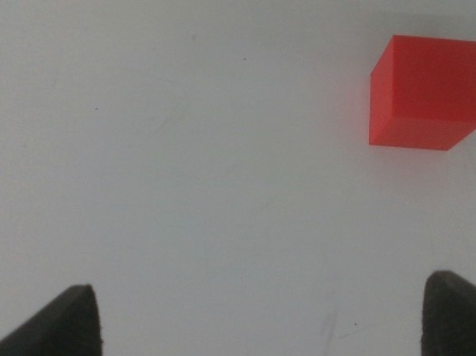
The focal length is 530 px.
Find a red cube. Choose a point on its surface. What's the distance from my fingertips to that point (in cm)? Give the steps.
Where the fingertips would meet: at (266, 319), depth ≈ 11.9 cm
Red cube: at (426, 102), depth ≈ 29.1 cm
Ahead = object depth - fingertip depth = 29.1 - 11.9 = 17.2 cm
Right of the fingertips ≈ 9.3 cm
Down from the fingertips ≈ -7.4 cm
Distance = √(ahead² + right² + down²) = √(17.2² + 9.3² + (-7.4)²) = 20.9 cm
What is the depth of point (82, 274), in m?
0.32
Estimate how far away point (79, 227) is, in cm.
32.3
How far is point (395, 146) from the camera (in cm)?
33.7
